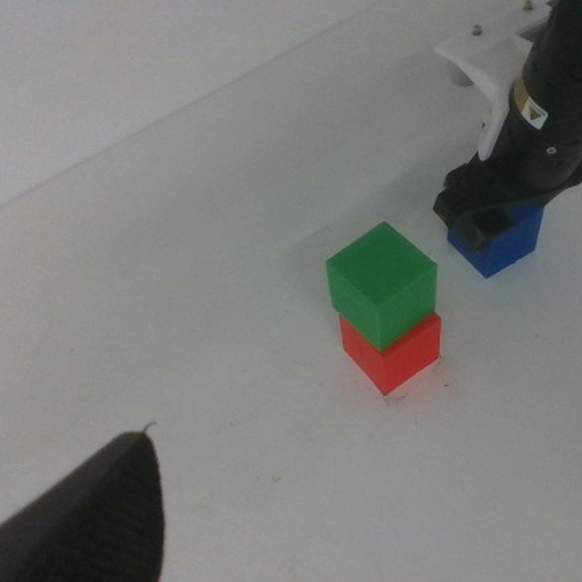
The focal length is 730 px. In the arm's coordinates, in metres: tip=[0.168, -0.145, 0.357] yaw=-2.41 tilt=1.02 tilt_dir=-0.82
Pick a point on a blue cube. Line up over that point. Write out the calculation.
Blue cube: pixel (501, 241)
Spot straight below the gripper: below the picture
Offset right in the picture ≈ 0.085 m
Offset up in the picture ≈ 0.292 m
Picture right, in the arm's axes = (cos(yaw), sin(yaw)) = (cos(-2.41), sin(-2.41)) = (-0.744, -0.668)
Picture up, in the arm's axes = (-sin(yaw), cos(yaw)) = (0.668, -0.744)
Move = offset right · picture right + offset up · picture up = 0.085 · (-0.744, -0.668) + 0.292 · (0.668, -0.744) = (0.132, -0.274) m
New position = tip + move = (0.168, -0.145) + (0.132, -0.274) = (0.300, -0.419) m
Length of the move = √(0.132² + (-0.274)²) = 0.304 m
Already lined up (within 0.02 m)? 0.304 ≥ 0.02, so no
